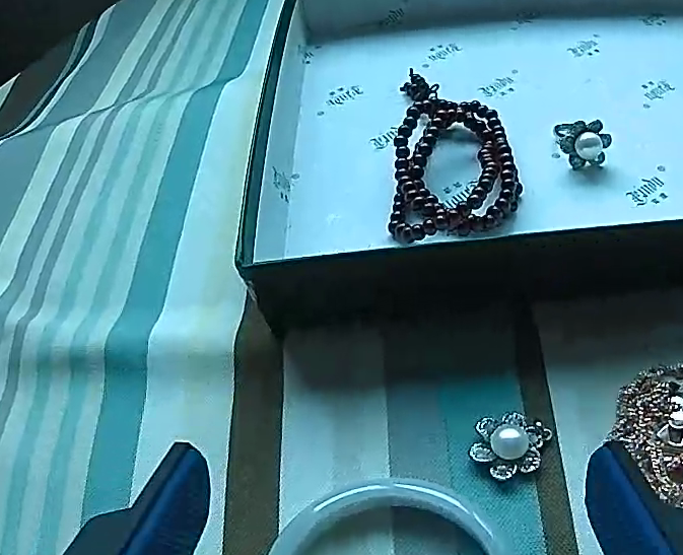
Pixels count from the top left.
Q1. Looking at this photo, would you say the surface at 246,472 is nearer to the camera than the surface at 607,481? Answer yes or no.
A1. no

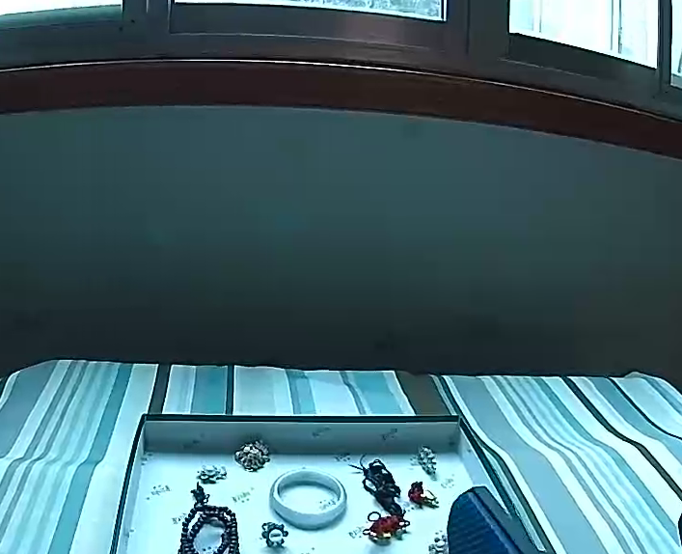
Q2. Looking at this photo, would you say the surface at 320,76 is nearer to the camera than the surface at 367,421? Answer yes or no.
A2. no

